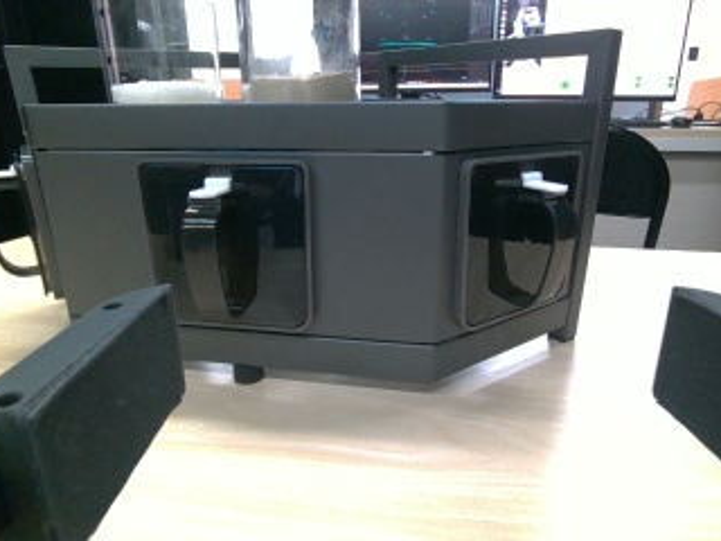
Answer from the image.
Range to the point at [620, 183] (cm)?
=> 91.6cm or so.
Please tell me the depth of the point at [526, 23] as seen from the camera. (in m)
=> I'd say 1.696m.
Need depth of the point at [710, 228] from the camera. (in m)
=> Somewhere near 1.499m.
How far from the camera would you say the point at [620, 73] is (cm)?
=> The camera is 165.1cm from the point at [620, 73].
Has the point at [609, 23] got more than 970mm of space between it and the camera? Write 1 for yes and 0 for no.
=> 1
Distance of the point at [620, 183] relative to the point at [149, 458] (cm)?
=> Around 94.5cm.
